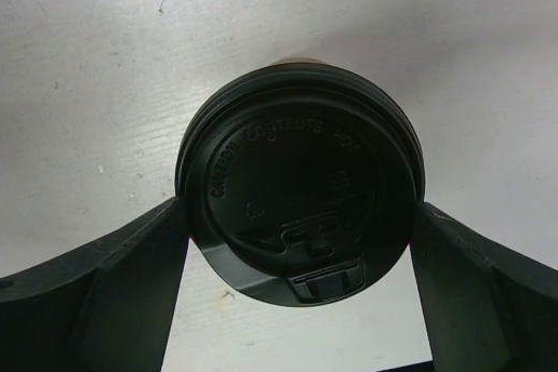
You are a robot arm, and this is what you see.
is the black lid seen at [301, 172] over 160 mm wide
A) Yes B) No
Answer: B
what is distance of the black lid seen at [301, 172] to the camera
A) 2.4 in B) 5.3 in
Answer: B
